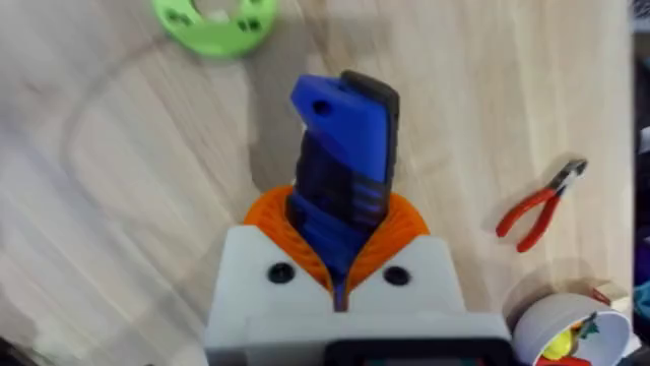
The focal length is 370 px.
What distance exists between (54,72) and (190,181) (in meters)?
0.13

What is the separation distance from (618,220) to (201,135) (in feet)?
1.78

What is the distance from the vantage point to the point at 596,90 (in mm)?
411

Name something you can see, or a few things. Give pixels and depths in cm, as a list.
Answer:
- white bowl [564, 325]: 44.9 cm

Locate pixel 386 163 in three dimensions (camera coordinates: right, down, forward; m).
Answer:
(0.025, -0.006, 0.165)

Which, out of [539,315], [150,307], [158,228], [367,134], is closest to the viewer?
[367,134]

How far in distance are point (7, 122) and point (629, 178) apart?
26.03 inches

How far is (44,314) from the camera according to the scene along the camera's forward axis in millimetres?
352

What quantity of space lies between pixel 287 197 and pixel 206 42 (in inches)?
6.54

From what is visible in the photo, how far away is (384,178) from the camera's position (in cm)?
16.6

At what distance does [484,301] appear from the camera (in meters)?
0.50

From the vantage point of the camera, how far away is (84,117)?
29.5 centimetres

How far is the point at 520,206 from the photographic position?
442mm

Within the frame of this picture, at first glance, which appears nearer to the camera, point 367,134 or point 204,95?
point 367,134

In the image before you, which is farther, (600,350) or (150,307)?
(600,350)

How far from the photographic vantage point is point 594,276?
21.18 inches

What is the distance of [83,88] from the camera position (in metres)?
0.29

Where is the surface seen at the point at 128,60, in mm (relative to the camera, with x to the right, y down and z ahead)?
(-156, -91, 288)
